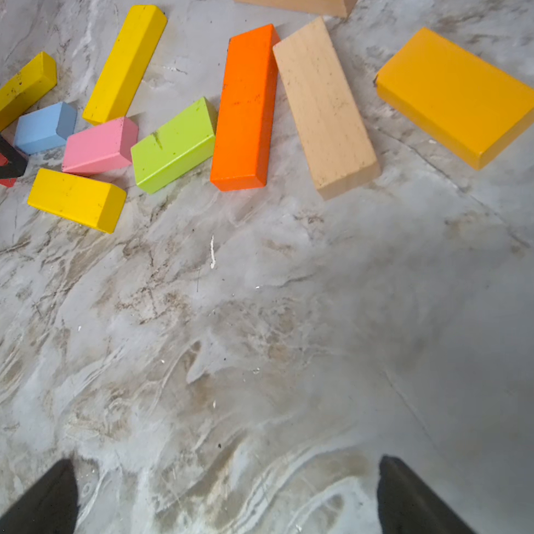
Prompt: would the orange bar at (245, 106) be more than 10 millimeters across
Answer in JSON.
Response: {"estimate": true}

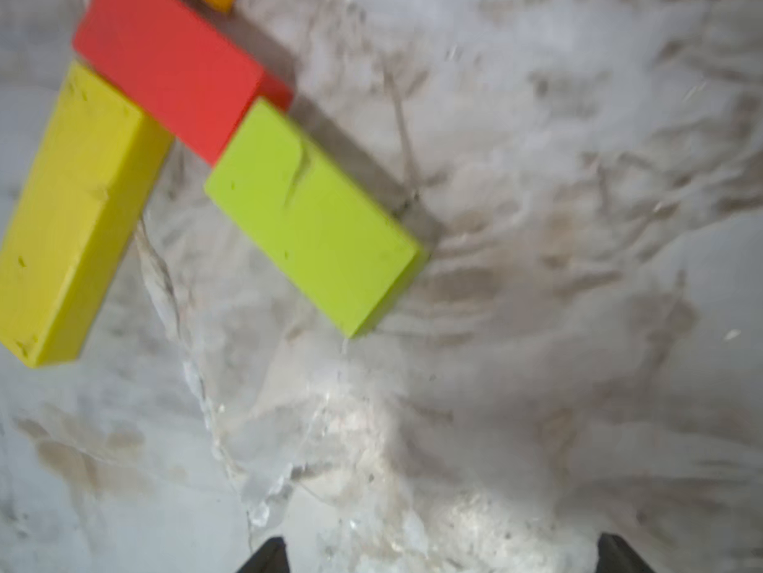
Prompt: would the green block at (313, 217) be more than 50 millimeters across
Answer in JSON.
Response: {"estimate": false}

